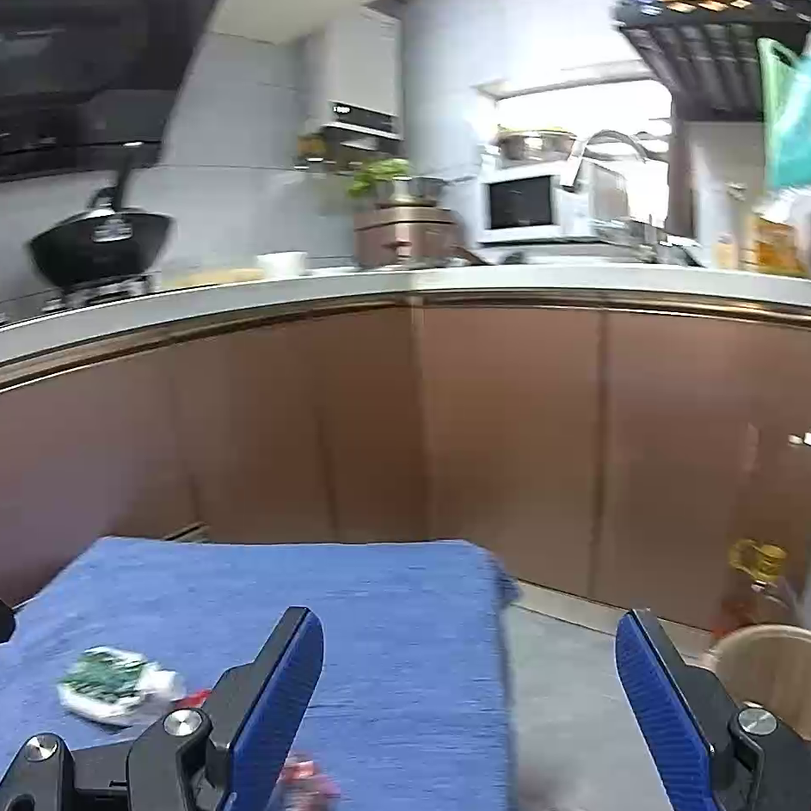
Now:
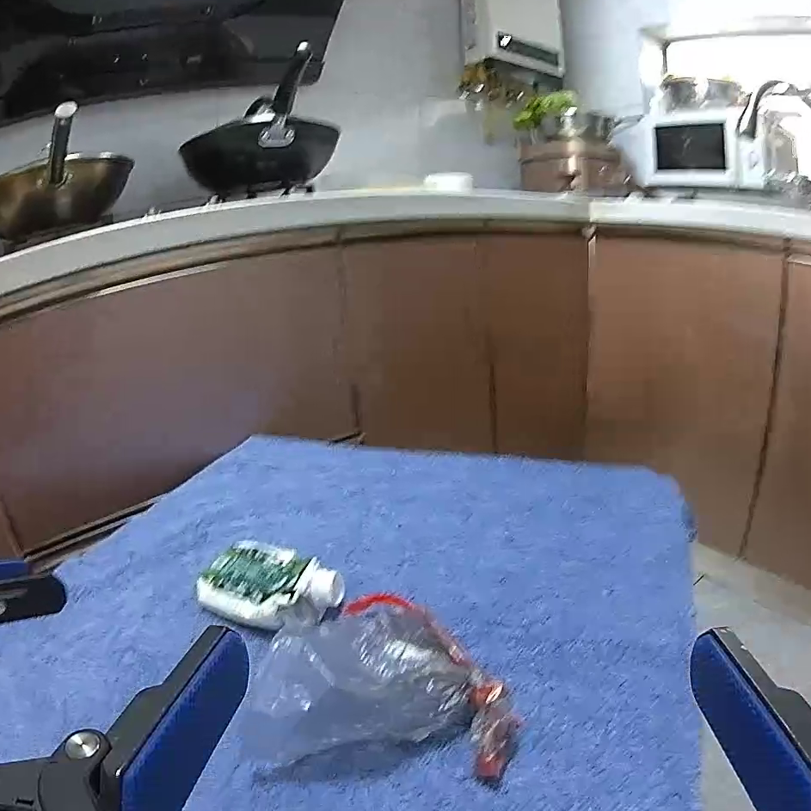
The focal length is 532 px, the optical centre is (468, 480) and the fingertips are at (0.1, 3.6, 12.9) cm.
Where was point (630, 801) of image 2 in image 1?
out of view
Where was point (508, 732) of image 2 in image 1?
[323, 803]
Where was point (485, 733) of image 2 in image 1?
[299, 806]
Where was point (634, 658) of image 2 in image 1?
[438, 728]
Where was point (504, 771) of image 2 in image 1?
out of view
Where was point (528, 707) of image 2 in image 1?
[343, 779]
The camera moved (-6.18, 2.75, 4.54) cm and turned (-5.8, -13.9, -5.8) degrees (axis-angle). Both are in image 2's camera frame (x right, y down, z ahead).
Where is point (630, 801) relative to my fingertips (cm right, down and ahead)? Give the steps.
Match in image 1: out of view, so can't triangulate
Depth by eye ≈ 23.8 cm
Right of the camera ≈ 8.7 cm
Down from the camera ≈ 17.2 cm
Offset = (right, down, depth) - fingertips = (8.7, 17.2, 23.8) - (0.1, 3.6, 12.9) = (8.6, 13.6, 10.9) cm
Would the fingertips close on that exact spot? no
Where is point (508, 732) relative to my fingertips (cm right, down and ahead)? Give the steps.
Match in image 1: (323, 803)
Lens distortion: too large to triangulate
Depth by eye ≈ 27.3 cm
Right of the camera ≈ 2.3 cm
Down from the camera ≈ 14.1 cm
Offset = (right, down, depth) - fingertips = (2.3, 14.1, 27.3) - (0.1, 3.6, 12.9) = (2.2, 10.5, 14.4) cm
Would the fingertips close on that exact spot? no
